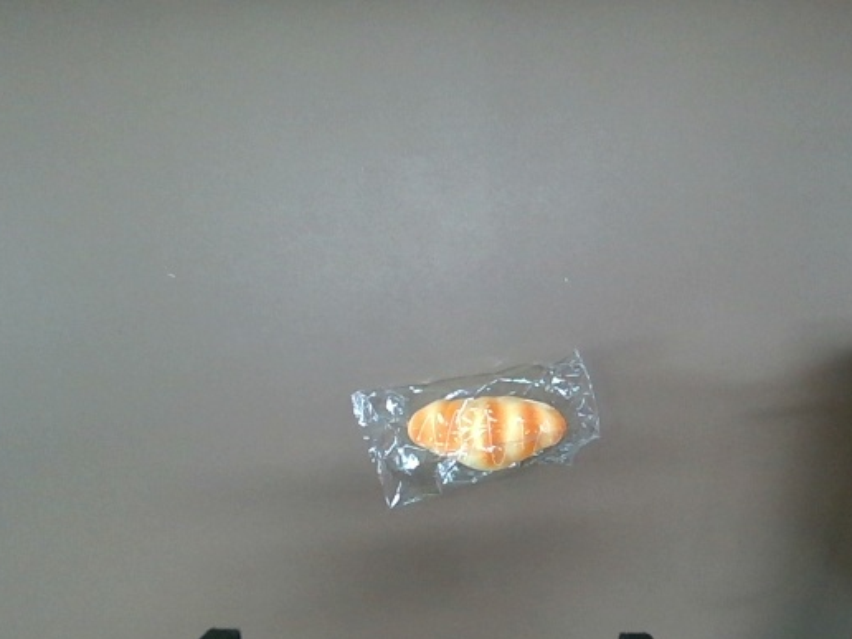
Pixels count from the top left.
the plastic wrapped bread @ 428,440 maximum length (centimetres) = 19.6
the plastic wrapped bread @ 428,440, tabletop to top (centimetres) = 2.9
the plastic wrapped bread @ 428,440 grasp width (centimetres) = 8.6
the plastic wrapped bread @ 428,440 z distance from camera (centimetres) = 53.4
